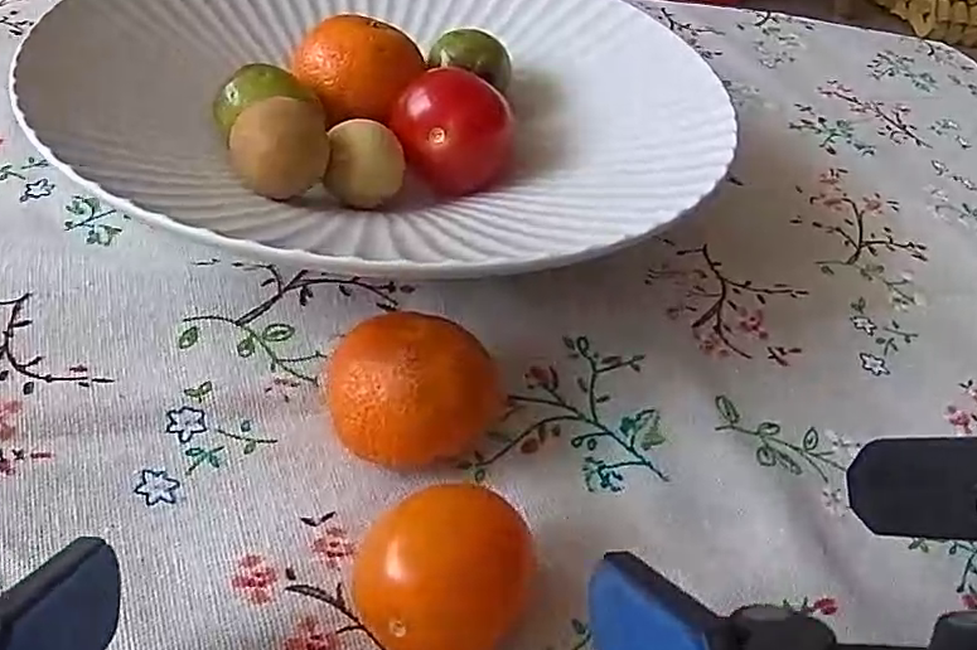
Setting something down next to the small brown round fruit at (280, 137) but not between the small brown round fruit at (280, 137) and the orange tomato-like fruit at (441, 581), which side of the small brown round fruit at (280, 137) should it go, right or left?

Left.

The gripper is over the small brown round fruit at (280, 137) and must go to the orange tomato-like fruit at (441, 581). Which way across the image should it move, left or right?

Right.

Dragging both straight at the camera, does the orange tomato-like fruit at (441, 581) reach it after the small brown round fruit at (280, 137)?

No.

